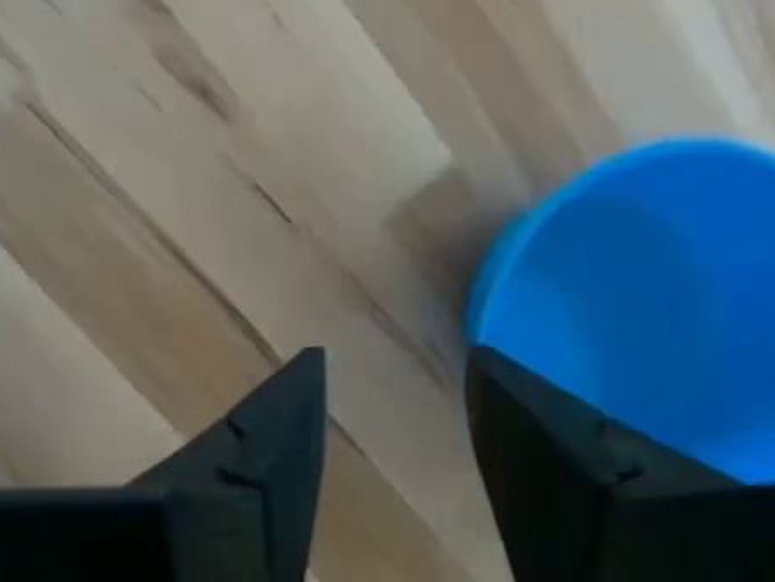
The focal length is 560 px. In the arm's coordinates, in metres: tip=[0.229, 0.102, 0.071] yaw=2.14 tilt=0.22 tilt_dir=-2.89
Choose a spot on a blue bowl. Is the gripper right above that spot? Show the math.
Blue bowl: pixel (684, 306)
Where the gripper would land: (360, 287)
Gap right in the picture ~ 0.107 m
Gap up in the picture ~ -0.004 m
Picture right, in the arm's axes = (cos(yaw), sin(yaw)) = (cos(2.14), sin(2.14)) = (-0.539, 0.842)
Picture up, in the arm's axes = (-sin(yaw), cos(yaw)) = (-0.842, -0.539)
Move = gap right * picture right + gap up * picture up = 0.107 * (-0.539, 0.842) + (-0.004) * (-0.842, -0.539) = (-0.054, 0.092) m
Goal = tip + move = (0.229, 0.102) + (-0.054, 0.092) = (0.175, 0.194) m
Length of the move = sqrt((-0.054)**2 + 0.092**2) = 0.107 m
Lined up (within 0.02 m)? 0.107 >= 0.02, so no
